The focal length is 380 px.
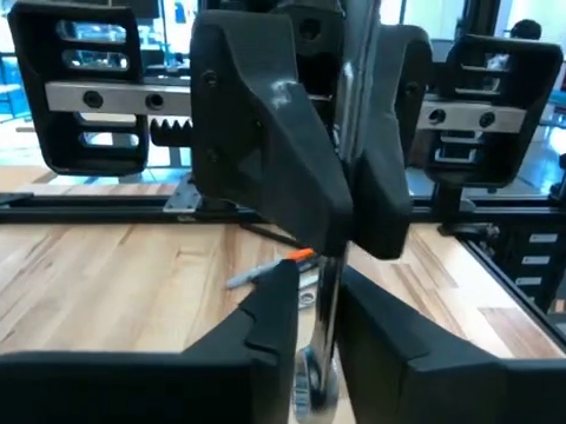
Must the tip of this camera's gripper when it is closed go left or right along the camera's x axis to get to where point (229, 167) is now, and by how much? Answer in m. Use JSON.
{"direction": "left", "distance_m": 0.027}

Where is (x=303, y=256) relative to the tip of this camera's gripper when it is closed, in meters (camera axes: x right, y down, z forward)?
(0.017, 0.037, 0.388)

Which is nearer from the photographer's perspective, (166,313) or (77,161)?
(77,161)

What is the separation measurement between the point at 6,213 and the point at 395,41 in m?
0.662

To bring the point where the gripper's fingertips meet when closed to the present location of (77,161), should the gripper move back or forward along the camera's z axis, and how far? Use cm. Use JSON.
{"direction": "forward", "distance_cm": 3.4}

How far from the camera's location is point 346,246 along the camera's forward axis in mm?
71

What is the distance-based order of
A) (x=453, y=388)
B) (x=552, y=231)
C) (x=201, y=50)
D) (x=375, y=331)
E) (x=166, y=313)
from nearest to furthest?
(x=453, y=388), (x=375, y=331), (x=201, y=50), (x=166, y=313), (x=552, y=231)

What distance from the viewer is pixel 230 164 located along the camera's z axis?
0.126 meters

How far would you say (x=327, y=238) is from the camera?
72 mm

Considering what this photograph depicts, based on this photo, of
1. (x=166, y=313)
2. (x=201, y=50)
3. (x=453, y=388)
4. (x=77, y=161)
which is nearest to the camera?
(x=453, y=388)

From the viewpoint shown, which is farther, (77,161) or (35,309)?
(35,309)

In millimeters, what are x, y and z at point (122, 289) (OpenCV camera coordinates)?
(-187, 90, 441)

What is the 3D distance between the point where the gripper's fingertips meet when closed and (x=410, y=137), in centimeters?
5.9

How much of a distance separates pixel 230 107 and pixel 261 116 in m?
0.023

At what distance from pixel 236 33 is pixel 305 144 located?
0.156 feet

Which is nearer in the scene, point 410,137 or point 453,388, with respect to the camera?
point 453,388

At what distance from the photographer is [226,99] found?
0.116m

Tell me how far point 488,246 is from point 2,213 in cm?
77.7

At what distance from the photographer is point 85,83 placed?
128mm

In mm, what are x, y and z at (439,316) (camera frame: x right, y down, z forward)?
(166, 111, 405)

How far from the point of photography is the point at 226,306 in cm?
41.4

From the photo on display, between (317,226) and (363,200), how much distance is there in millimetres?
11

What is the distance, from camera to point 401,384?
59 mm

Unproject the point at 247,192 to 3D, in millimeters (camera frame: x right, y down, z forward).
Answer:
(-12, -6, 122)

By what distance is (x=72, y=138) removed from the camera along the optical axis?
141 millimetres

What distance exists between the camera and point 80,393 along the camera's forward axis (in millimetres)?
34

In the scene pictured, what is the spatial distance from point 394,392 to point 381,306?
0.057ft
